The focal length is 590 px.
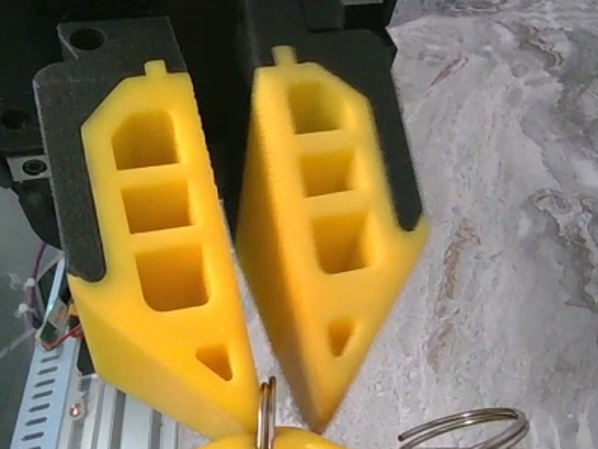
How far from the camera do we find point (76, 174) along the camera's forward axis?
0.092 metres

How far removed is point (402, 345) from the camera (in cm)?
37.3

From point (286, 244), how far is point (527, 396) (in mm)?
278

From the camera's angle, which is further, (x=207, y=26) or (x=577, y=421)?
(x=577, y=421)

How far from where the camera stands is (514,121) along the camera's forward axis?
0.490m

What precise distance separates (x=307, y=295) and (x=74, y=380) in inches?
15.09

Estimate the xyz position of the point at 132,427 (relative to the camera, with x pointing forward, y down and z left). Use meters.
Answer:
(0.383, 0.135, 0.112)

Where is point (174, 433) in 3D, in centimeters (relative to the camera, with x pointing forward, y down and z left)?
(37.3, 13.5, 8.1)

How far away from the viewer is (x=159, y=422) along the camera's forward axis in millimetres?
381

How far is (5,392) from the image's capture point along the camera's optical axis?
17.19 inches

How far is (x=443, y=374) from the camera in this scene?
352 millimetres

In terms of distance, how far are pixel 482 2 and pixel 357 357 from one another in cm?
62.1

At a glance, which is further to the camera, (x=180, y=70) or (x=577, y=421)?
(x=577, y=421)

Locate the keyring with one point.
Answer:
[263, 408]

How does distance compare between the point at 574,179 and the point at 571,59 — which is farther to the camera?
the point at 571,59

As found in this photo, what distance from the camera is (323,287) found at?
97 millimetres

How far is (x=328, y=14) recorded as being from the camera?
114 millimetres
